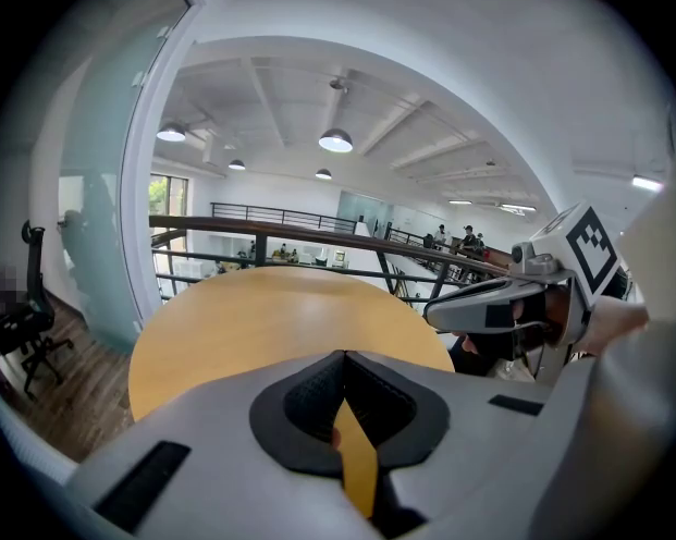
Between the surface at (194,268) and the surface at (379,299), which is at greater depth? The surface at (194,268)
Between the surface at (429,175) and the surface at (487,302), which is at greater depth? The surface at (429,175)
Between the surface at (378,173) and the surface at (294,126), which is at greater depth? The surface at (378,173)
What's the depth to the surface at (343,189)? 6.03 metres
